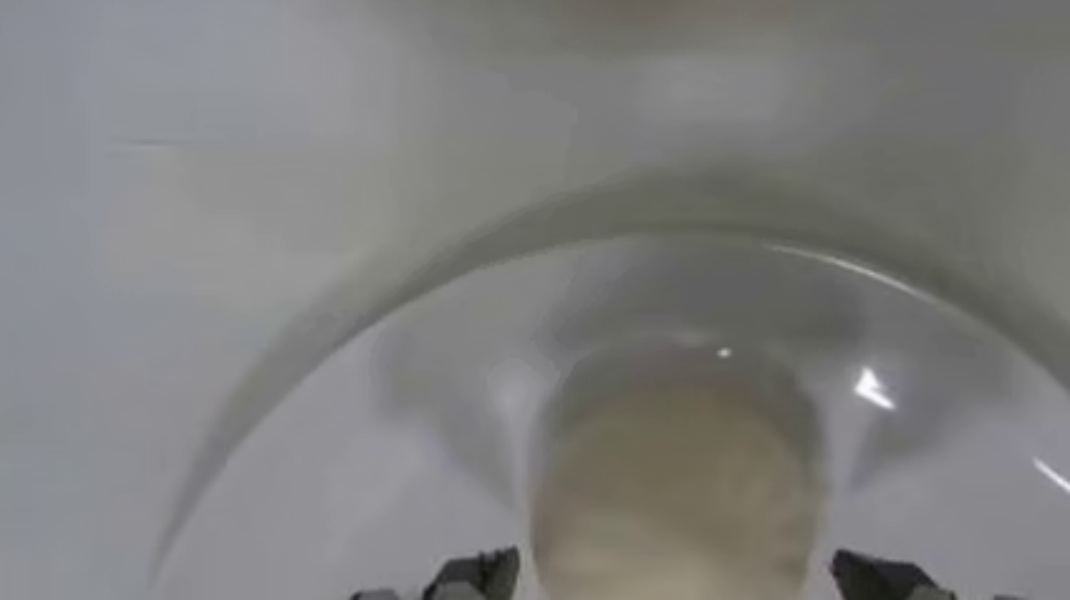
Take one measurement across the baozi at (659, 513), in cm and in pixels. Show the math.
Physical size ≈ 8.3 cm
Edges: (536, 513), (816, 513)
Size in the image = 816 - 536 = 280 px
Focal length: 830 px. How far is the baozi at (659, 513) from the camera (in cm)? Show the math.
Distance = focal length × physical size / size in the image = 830 × 8.3 / 280 = 24.6 cm
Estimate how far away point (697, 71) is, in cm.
25.8
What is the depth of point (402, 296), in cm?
25.0
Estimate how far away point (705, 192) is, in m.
0.257
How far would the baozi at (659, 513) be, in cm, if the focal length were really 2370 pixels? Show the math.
Distance = focal length × physical size / size in the image = 2370 × 8.3 / 280 = 70.3 cm
